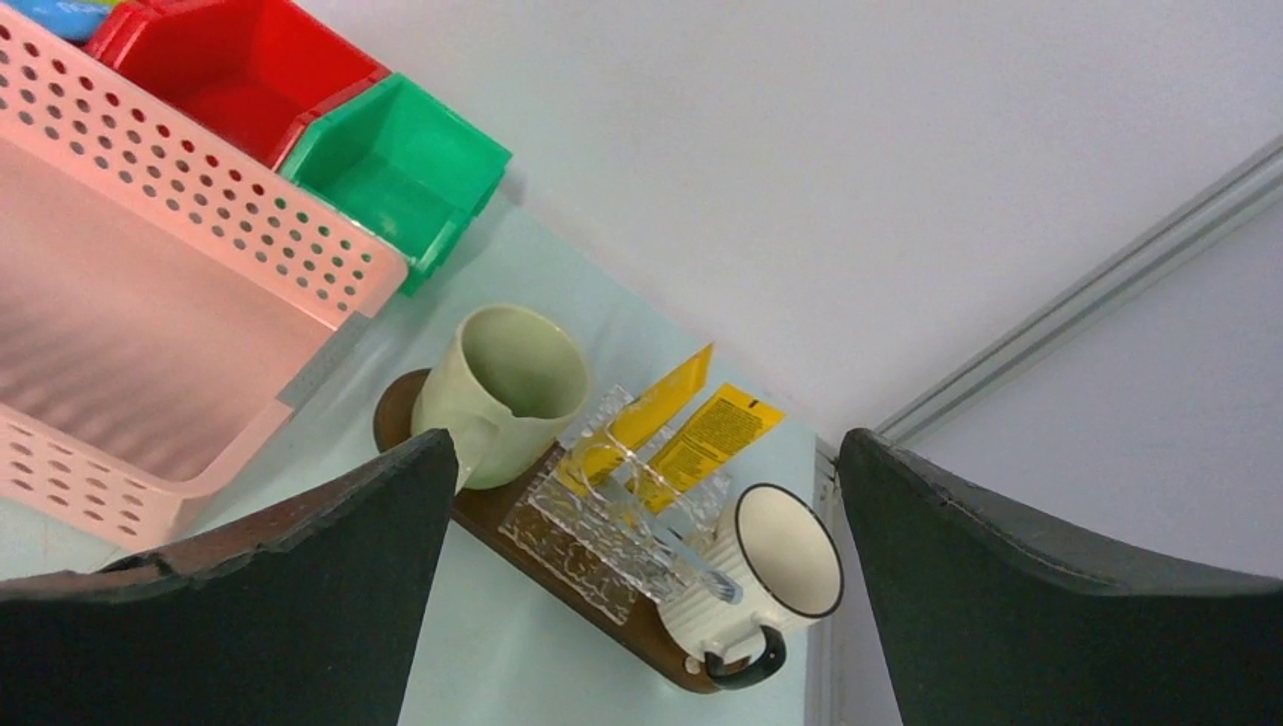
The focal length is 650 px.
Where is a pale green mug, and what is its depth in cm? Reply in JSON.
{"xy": [510, 384], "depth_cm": 42.9}
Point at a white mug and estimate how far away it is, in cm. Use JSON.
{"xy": [772, 551], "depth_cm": 42.3}
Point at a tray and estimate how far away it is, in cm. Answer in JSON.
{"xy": [194, 283], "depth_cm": 40.8}
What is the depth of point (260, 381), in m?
0.393
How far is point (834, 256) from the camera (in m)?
0.667
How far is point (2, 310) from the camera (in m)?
0.336
